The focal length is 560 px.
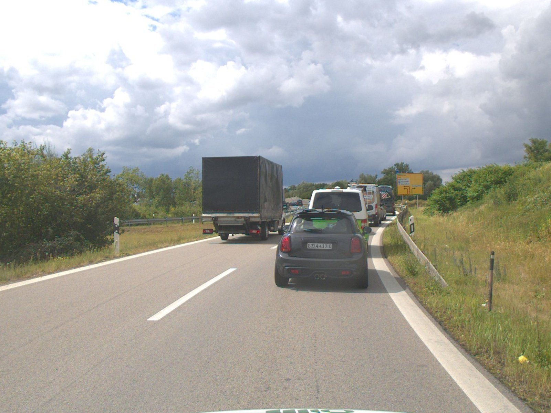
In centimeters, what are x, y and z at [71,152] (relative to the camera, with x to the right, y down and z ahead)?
(-939, -235, 2561)

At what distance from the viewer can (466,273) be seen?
35.1 ft

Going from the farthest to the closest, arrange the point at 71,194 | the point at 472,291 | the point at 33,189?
the point at 71,194 > the point at 33,189 > the point at 472,291

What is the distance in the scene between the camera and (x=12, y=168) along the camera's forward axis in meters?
20.5

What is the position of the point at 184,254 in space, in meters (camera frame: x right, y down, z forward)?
(-2.83, 1.41, 17.32)

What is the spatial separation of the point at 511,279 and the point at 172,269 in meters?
7.53

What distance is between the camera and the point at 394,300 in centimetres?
905

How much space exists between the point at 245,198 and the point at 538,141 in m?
58.5

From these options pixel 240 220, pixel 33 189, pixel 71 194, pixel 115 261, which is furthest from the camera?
pixel 71 194

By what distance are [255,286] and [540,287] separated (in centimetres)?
552

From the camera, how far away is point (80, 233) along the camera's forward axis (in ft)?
68.0

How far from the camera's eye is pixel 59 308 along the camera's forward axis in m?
8.25

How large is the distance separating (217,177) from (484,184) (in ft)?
133

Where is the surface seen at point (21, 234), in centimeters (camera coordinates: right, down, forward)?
(-1002, 104, 2207)

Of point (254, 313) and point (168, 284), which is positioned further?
point (168, 284)

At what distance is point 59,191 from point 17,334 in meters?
15.3

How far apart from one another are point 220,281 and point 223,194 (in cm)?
1042

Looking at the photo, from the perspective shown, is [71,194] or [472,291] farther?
[71,194]

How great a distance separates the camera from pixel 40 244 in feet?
78.2

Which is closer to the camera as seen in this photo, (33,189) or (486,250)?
(486,250)

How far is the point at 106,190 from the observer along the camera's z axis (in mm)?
26689

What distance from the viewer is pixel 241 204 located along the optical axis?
2105 centimetres

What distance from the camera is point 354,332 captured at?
676cm
